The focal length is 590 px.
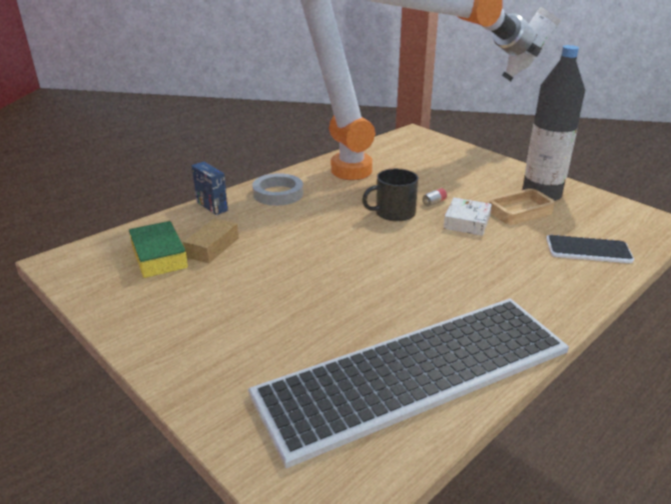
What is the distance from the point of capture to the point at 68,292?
0.978 metres

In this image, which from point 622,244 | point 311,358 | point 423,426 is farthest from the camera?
point 622,244

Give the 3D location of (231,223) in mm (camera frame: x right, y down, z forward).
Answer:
(-189, -52, 1100)

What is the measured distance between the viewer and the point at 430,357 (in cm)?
81.1

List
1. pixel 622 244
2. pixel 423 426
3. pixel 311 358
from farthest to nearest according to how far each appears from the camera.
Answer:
1. pixel 622 244
2. pixel 311 358
3. pixel 423 426

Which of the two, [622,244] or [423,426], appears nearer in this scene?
[423,426]

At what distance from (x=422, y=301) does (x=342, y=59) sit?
54.3 centimetres

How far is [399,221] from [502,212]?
0.206m

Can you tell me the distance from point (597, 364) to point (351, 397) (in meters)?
1.358

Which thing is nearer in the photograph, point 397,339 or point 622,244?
point 397,339

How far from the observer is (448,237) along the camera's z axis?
3.671 ft

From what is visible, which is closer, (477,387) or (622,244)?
(477,387)

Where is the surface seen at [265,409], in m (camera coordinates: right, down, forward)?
(-0.086, 0.194, 0.741)

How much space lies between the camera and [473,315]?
0.891 m

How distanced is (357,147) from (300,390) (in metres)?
0.677

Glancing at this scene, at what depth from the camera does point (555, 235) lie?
1.107 metres

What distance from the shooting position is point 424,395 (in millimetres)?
751

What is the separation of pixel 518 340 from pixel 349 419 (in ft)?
0.928

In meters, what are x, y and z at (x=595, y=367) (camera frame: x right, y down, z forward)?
(0.818, 0.363, 1.817)

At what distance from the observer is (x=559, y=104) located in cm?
113.5

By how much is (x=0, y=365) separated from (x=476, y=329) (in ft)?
5.237

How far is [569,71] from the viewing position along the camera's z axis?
111.8cm

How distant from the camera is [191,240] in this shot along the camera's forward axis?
105.0cm
